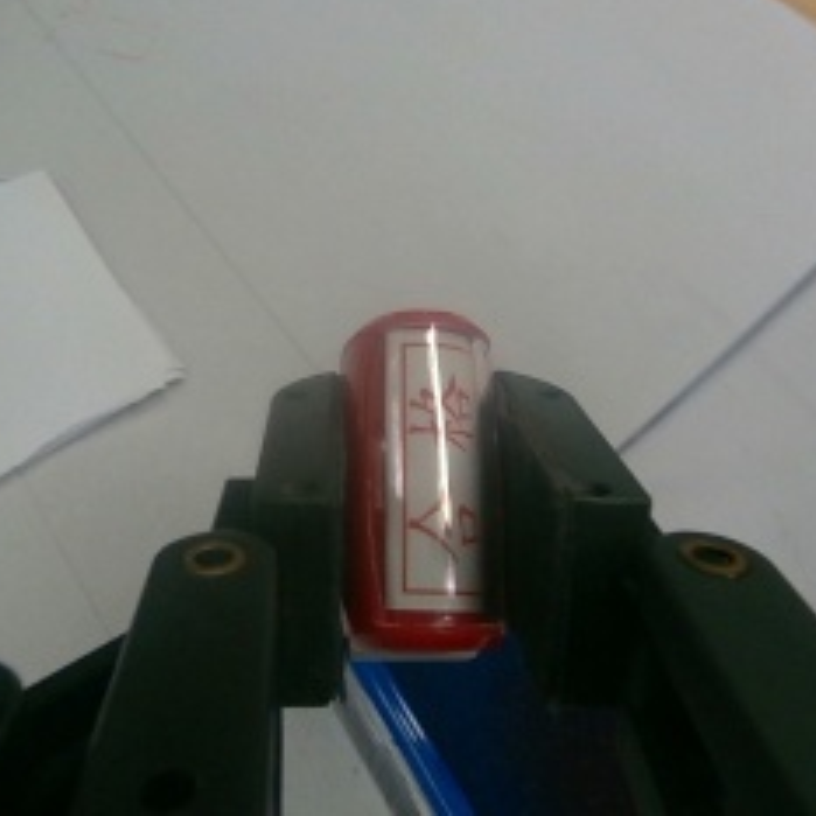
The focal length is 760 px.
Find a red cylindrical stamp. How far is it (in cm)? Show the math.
Position in the image: (415, 362)
Edges: (419, 313), (424, 652)
Size in pixels = √((424 - 419)² + (652 - 313)²) = 339 px
Physical size ≈ 4.1 cm
Depth = focal length × physical size / size in pixels = 760 × 4.1 / 339 = 9.2 cm
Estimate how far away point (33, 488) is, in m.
0.216
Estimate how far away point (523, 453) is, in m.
0.083
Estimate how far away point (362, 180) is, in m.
0.284
